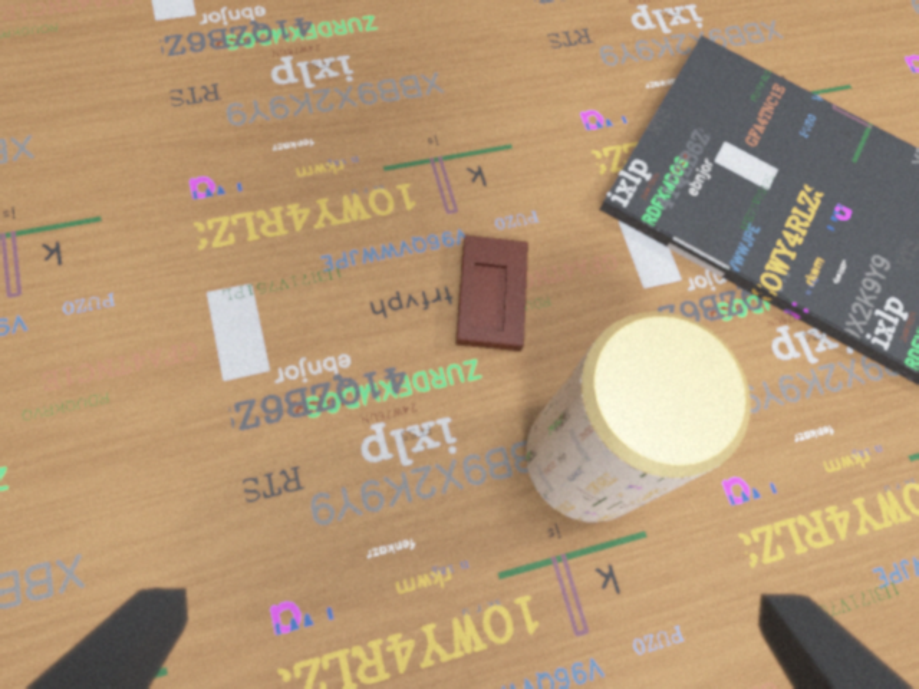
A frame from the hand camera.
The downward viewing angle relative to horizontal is 68°.
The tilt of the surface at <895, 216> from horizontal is 0°.
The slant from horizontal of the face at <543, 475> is 90°.
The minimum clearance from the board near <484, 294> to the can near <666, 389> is 3 centimetres.
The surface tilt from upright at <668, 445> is 90°.
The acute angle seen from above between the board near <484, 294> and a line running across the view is 86°.
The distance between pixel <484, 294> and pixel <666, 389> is 15 centimetres.
